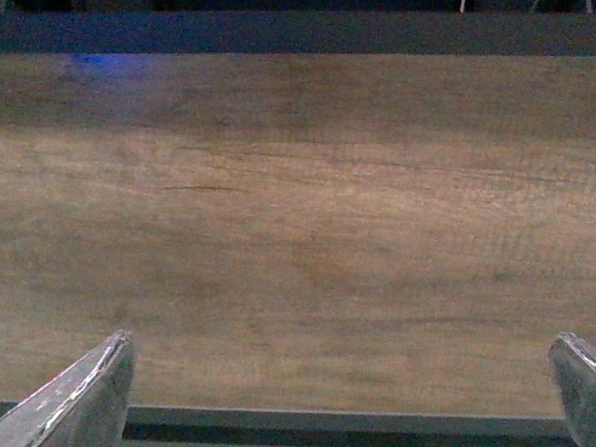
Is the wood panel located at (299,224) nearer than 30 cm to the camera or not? No.
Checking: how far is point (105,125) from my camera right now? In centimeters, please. 37.4 cm.
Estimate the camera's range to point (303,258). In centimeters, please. 42.6 cm.
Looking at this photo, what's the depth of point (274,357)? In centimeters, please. 49.4 cm.
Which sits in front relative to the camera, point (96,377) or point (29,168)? Point (96,377).
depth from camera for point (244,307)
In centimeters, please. 45.8 cm.
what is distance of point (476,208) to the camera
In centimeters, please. 39.3 cm.
